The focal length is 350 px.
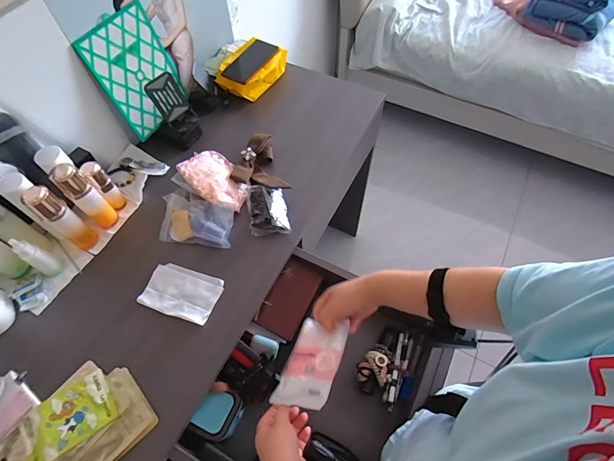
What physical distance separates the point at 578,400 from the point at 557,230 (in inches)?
73.78

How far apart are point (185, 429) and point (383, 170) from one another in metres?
1.716

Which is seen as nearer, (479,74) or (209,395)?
(209,395)

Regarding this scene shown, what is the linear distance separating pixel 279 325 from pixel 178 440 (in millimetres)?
246

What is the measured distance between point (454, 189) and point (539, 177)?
37.9cm

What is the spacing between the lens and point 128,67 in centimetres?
72.9

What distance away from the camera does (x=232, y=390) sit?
0.621 m

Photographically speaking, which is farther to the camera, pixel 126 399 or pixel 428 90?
pixel 428 90

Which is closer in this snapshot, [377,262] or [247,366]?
[247,366]

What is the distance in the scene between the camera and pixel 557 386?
0.894 ft

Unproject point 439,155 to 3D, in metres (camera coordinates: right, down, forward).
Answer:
(0.666, -0.378, 1.774)

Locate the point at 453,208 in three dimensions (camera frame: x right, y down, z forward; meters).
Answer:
(0.802, -0.120, 1.926)

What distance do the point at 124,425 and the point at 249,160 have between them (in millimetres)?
540

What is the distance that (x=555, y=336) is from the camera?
0.326 m

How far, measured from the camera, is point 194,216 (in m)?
0.707

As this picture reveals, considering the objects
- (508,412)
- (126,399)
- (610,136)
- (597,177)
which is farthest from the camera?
(597,177)

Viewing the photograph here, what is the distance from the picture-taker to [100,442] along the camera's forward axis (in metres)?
0.532

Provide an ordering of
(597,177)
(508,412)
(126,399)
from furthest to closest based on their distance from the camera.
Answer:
(597,177), (126,399), (508,412)

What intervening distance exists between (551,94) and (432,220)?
2.351ft

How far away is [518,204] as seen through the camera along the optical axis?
5.869 feet

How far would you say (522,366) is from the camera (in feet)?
1.028

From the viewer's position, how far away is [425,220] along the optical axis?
176.1 centimetres

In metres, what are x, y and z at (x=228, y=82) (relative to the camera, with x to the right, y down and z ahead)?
(-0.196, -0.371, 0.883)
